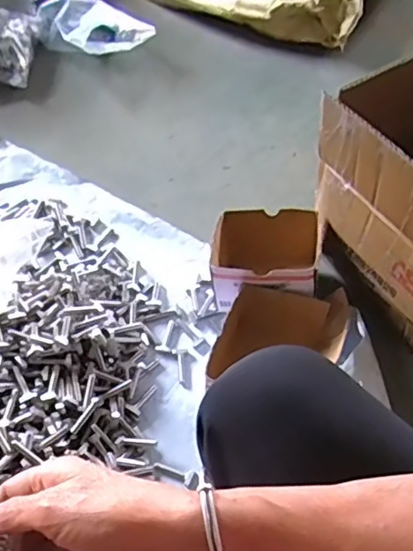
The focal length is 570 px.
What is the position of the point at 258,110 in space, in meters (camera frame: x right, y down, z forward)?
(0.101, -0.292, 1.135)

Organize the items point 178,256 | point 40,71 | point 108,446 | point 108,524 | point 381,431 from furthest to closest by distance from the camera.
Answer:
point 40,71
point 178,256
point 108,446
point 381,431
point 108,524

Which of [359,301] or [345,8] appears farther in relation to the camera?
[345,8]

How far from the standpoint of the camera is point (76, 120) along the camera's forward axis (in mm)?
1161

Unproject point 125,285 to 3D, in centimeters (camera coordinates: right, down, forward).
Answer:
(-11.9, 2.2, 88.6)

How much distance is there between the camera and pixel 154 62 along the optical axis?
123.5cm

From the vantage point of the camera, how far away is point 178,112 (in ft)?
3.781

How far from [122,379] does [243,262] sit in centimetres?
25.7

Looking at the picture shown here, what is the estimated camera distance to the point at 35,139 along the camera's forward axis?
113.1cm

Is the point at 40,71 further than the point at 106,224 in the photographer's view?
Yes

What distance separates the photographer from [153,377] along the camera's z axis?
794 millimetres

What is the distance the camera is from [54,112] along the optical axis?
1.174 metres

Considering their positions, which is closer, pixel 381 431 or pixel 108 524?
pixel 108 524

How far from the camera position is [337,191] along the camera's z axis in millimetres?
788

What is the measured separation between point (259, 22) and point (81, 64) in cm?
35.4

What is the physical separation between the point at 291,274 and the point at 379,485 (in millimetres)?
484

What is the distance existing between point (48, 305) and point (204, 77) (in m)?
0.591

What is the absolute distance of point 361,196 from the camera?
74.7 cm

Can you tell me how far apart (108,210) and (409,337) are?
53.1 cm

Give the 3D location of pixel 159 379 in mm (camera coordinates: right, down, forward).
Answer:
(-66, 148, 794)

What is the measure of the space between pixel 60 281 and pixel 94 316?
96mm

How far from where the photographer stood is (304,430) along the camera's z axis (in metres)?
0.364

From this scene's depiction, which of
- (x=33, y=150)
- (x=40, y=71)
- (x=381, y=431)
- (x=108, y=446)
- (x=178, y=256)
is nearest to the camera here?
(x=381, y=431)
